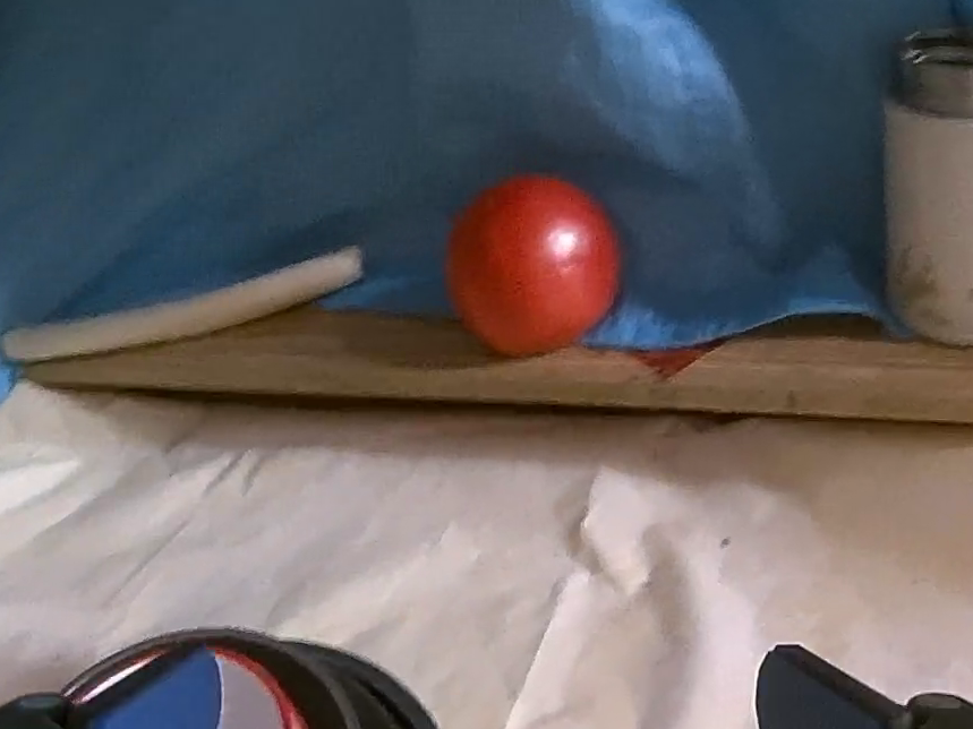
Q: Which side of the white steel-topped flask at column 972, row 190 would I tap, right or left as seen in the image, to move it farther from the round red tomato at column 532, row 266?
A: left
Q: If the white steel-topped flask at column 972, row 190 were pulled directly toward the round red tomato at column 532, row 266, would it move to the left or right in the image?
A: left
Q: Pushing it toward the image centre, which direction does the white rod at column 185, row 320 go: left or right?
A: right
